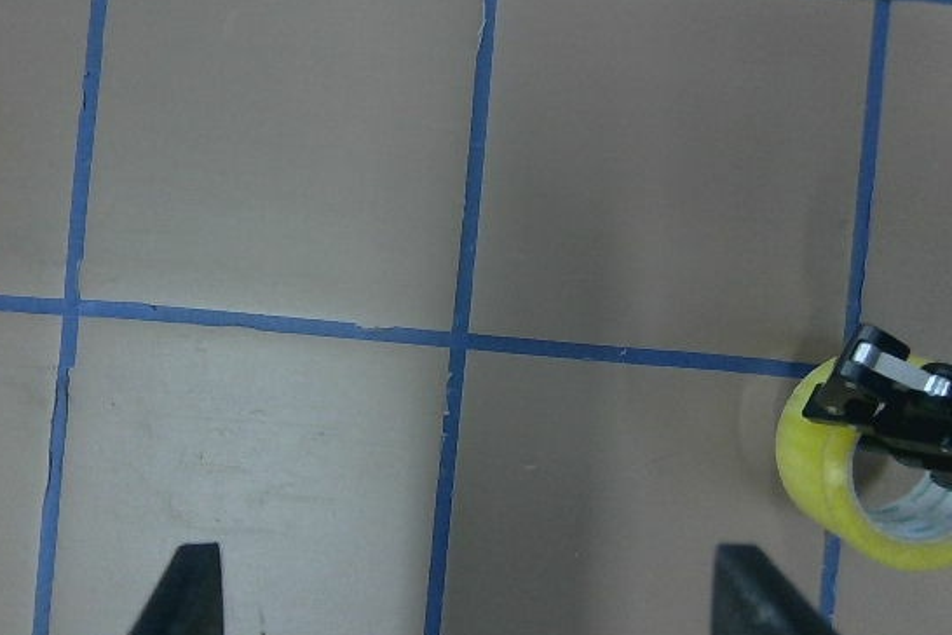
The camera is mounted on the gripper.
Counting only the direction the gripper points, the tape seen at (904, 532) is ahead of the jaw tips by 0.25 m.
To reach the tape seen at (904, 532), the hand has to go right.
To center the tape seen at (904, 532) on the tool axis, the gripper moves 0.25 m to the right and 0.11 m down.
